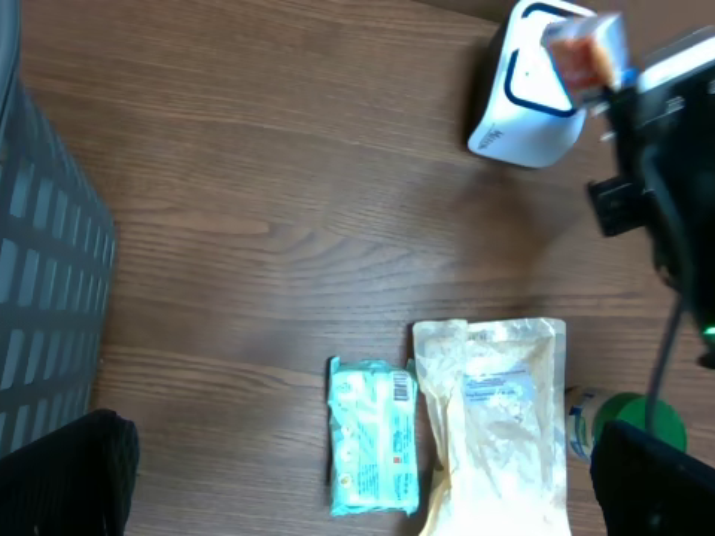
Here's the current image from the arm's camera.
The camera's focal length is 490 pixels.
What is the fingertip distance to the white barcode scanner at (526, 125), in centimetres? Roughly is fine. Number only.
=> 39
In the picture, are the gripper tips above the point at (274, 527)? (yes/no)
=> yes
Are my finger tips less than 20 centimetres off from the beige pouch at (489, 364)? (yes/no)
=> no
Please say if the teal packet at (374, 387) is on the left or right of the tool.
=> right
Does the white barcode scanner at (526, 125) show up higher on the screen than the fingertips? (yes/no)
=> yes
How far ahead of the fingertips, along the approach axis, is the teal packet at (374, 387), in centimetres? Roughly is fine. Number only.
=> 25
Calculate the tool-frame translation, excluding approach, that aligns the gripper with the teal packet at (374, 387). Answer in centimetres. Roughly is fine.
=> right 1 / down 19
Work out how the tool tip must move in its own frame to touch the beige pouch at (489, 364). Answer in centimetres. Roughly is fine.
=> right 11 / down 19 / forward 27
